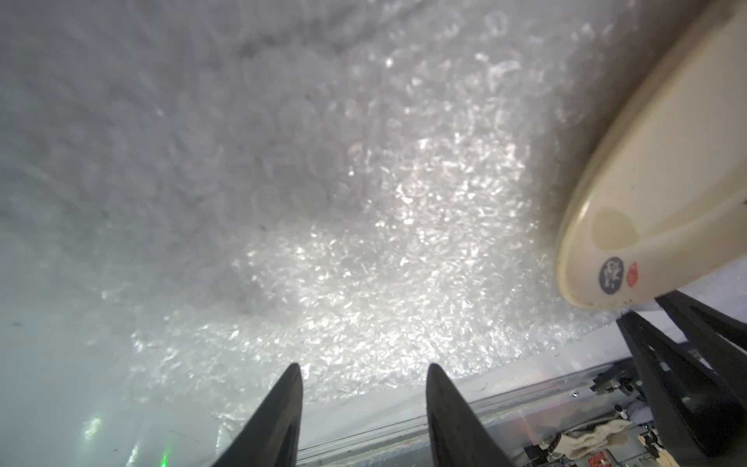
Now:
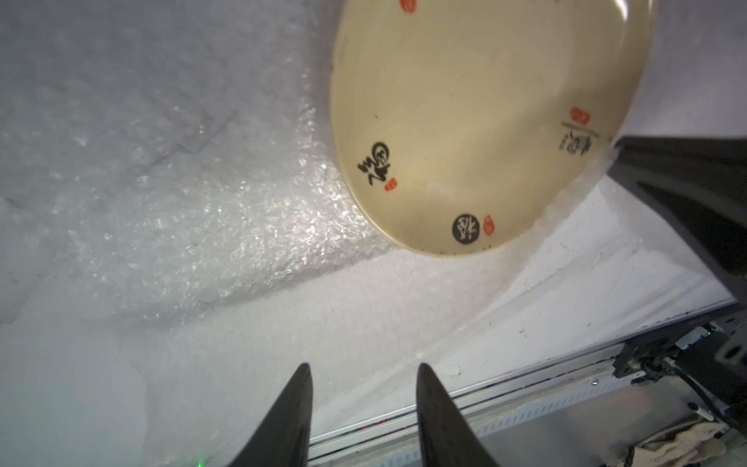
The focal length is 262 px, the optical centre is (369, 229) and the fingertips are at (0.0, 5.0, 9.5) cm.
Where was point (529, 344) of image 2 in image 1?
[555, 364]
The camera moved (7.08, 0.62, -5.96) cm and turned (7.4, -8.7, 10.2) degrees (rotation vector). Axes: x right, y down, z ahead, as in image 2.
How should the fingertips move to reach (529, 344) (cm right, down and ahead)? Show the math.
In image 1: (555, 364)
Lens distortion: small
Without the rotation = (555, 364) rotated by (-7.4, 8.7, -10.2) degrees = (673, 386)
Parallax in x = 673 − 529 = 144 px
Pixels from centre = 673 − 369 = 304 px
Depth = (focal length × move right − pixels from centre × move ahead) ÷ parallax = (262 × 7.08 − 304 × (-5.96)) ÷ 144 = (1854.96 − (-1811.84)) ÷ 144 = 3666.8 ÷ 144 = 25.5 cm
Right of the camera ≈ 15.6 cm
Down from the camera ≈ 10.5 cm
From the fingertips = (right, down, depth) − fingertips = (15.6, 10.5, 25.5) − (0.0, 5.0, 9.5) = (15.6, 5.5, 16.0) cm
Between the fingers? no
